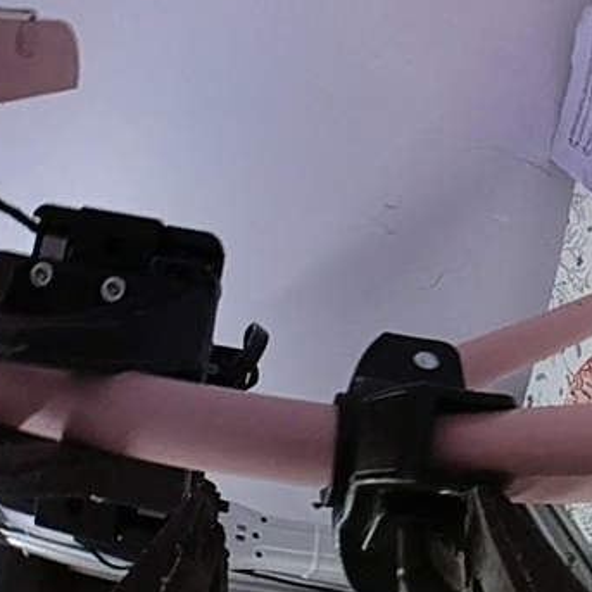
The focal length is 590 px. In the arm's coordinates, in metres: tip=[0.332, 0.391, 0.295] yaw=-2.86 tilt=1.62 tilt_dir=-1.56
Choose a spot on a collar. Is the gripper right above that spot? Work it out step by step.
Collar: at (406, 415)
Going straight down, the gripper lands at: (343, 518)
Gap right in the image ≈ 0.018 m
Gap up in the image ≈ 0.006 m
Image right, in the arm's axes = (cos(yaw), sin(yaw)) = (cos(-2.86), sin(-2.86)) = (-0.961, -0.278)
Image up, in the arm's axes = (-sin(yaw), cos(yaw)) = (0.278, -0.961)
Move = gap right × image right + gap up × image up = 0.018 × (-0.961, -0.278) + 0.006 × (0.278, -0.961) = (-0.016, -0.011) m
Target = tip + move = (0.332, 0.391) + (-0.016, -0.011) = (0.316, 0.380) m
Distance to move = √((-0.016)² + (-0.011)²) = 0.019 m
Lined up (within 0.02 m)? 0.019 < 0.02, so yes
